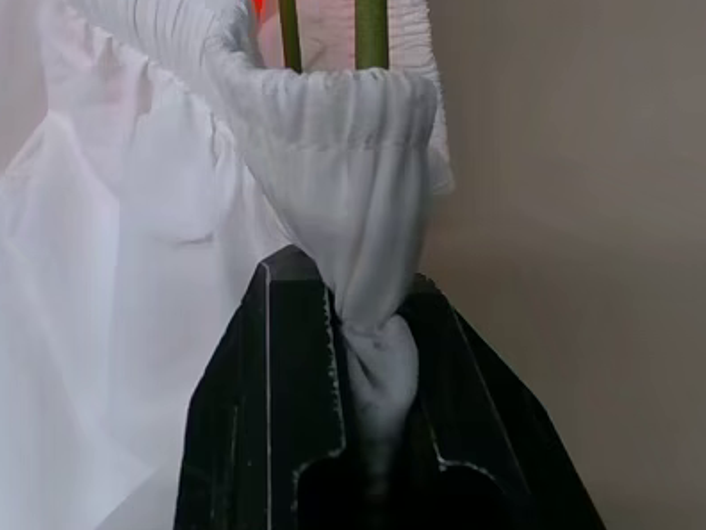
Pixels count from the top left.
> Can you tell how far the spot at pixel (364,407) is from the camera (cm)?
Approx. 6.4 cm
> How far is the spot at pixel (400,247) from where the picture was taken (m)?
Approx. 0.065 m
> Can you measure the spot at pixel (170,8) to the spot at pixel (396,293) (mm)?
Approx. 56 mm
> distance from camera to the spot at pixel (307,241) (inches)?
Approx. 2.6 in
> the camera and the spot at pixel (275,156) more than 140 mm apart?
Nope
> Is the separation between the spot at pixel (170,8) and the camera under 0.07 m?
Nope
